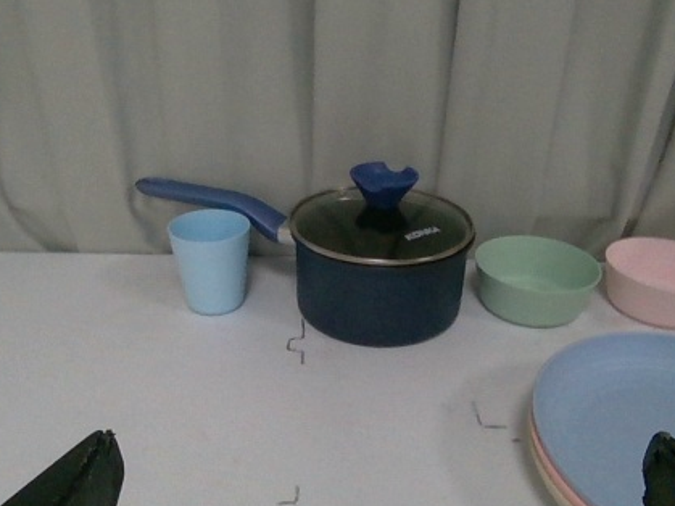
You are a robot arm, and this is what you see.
If you stood in front of the camera, facing it, which way, left or right, would you turn your head to look straight at the pink bowl at (667, 294)? -> Left
If you stood opposite the camera facing the lens, which side is the green bowl at (534, 292) on, right or left? -> Left
